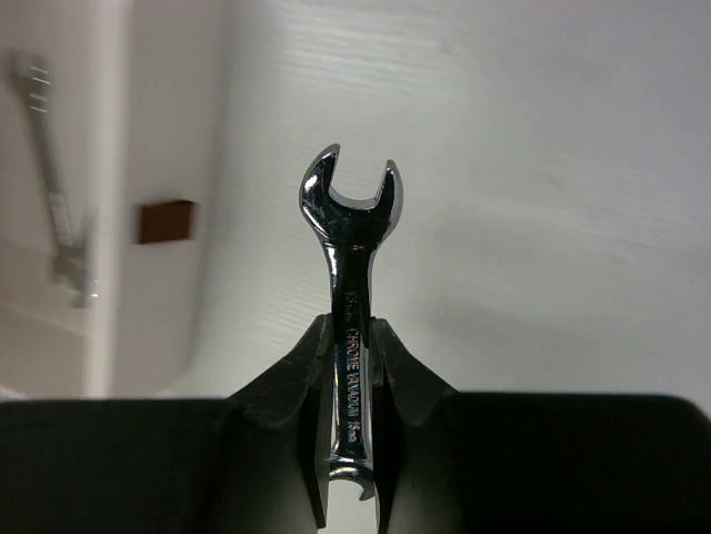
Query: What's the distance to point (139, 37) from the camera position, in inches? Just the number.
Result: 7.1
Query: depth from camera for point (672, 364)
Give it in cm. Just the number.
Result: 22.3
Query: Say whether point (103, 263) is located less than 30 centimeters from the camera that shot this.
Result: yes
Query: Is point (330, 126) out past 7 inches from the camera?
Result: yes
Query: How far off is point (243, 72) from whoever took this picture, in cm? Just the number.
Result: 24.6
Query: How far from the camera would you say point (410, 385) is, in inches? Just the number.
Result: 3.4
